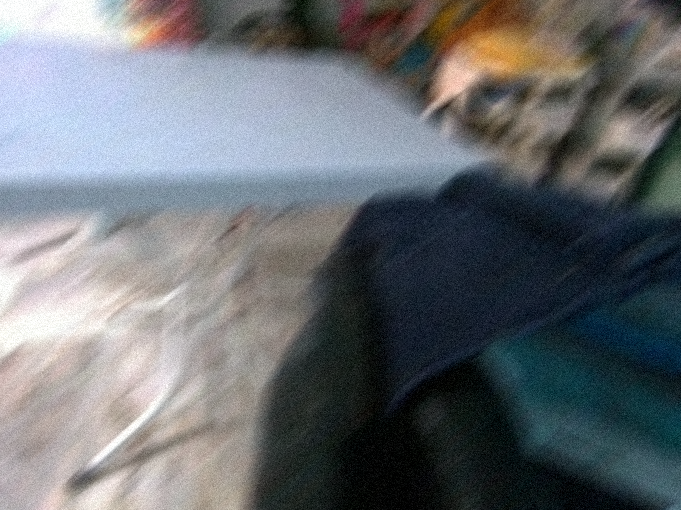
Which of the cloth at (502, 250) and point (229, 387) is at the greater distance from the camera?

Point (229, 387) is deeper.

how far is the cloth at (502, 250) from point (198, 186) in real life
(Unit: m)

Approximately 0.436 meters.

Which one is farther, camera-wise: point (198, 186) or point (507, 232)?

The more distant is point (198, 186).

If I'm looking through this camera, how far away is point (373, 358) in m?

It's 0.061 meters away.

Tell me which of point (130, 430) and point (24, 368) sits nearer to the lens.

I'd say point (130, 430).

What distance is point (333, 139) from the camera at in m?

The camera is 0.579 meters from point (333, 139).

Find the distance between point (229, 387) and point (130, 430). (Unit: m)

Close to 0.250 meters.

